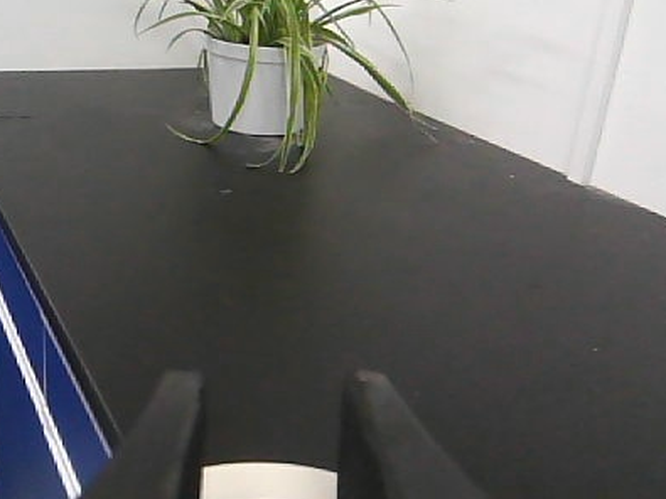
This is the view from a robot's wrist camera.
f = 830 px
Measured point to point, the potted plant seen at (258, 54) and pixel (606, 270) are fifty-four centimetres apart.
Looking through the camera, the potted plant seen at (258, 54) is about one hundred thirteen centimetres away.
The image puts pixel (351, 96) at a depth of one hundred forty-seven centimetres.
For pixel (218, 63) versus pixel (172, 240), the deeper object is pixel (218, 63).
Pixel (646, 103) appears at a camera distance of one hundred six centimetres.
